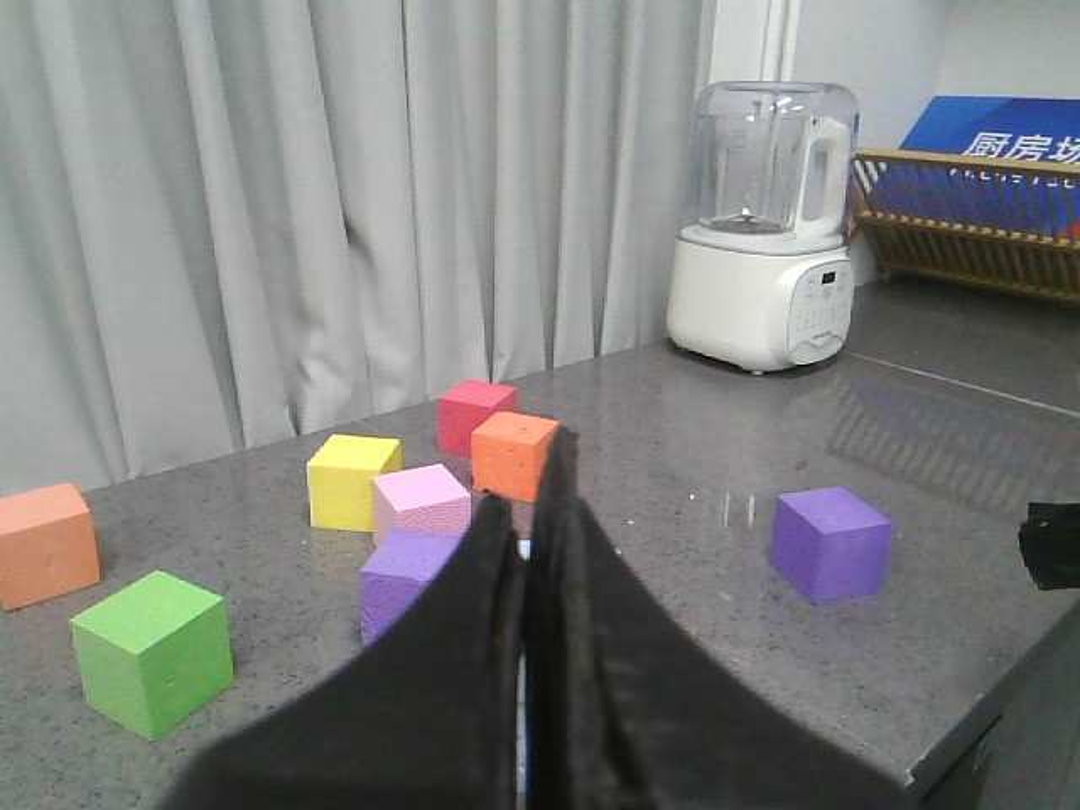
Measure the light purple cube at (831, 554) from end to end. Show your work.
Real size ≈ 8.5 cm
Edge pixels: (831, 488), (831, 599)
Size in the image = 599 − 488 = 111 px
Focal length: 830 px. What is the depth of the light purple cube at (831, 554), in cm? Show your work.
Depth = focal length × real size ÷ size in the image = 830 × 8.5 ÷ 111 = 63.6 cm
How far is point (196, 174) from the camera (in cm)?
75.1
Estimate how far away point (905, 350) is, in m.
1.22
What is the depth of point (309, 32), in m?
0.77
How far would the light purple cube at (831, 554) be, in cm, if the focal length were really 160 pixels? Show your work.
Depth = focal length × real size ÷ size in the image = 160 × 8.5 ÷ 111 = 12.3 cm
